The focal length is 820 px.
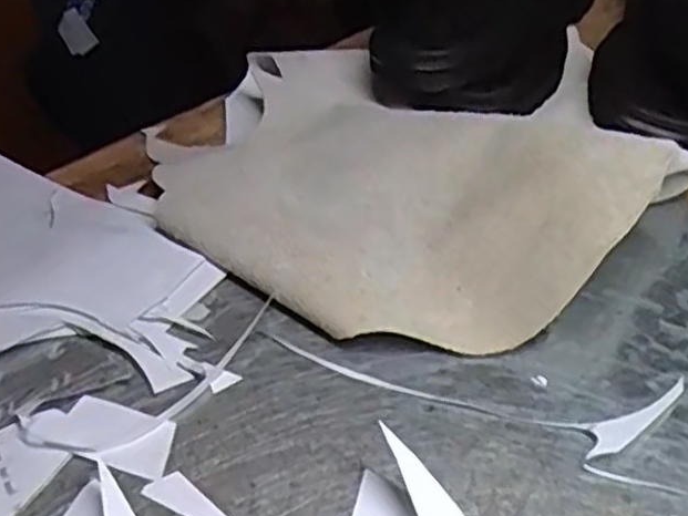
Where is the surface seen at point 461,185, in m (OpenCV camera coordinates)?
(0.072, -0.044, 0.503)

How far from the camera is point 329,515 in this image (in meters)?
0.351

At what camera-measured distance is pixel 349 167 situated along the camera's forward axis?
1.768 feet

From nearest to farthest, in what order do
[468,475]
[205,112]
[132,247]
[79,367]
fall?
[468,475], [79,367], [132,247], [205,112]

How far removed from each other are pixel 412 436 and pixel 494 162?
0.194 meters

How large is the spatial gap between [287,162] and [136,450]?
235mm

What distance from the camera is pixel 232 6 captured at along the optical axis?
1391 millimetres

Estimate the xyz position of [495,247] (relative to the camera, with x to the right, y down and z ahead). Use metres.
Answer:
(0.084, -0.006, 0.455)

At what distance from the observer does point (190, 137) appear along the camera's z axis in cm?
58.7

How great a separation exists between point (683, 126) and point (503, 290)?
0.656 ft

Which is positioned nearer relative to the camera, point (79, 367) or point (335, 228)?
point (79, 367)

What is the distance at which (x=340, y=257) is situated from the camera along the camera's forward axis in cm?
46.6

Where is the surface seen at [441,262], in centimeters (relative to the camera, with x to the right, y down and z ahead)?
(5.6, 0.3, 47.0)

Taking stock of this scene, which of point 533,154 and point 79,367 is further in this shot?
point 533,154

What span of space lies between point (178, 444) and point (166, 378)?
0.043m

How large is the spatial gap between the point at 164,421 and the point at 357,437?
93 mm

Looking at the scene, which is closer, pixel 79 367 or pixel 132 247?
pixel 79 367

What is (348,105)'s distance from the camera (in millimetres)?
581

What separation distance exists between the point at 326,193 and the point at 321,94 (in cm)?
10.0

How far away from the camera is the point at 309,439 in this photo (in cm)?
38.2

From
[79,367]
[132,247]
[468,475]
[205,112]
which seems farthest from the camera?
[205,112]

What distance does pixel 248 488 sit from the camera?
36.0 cm

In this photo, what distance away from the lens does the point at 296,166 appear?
0.541m
